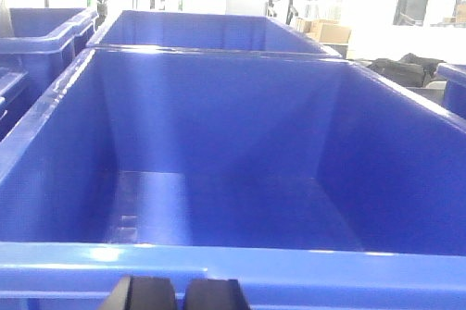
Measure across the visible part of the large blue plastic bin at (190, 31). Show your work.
Real size ≈ 34.6 cm
Edge pixels: (99, 28), (305, 36)
Size in the image = √((305 − 99)² + (36 − 28)²) = 206 px
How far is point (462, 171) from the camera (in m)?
0.361
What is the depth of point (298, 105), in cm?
62.0
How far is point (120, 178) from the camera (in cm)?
63.6
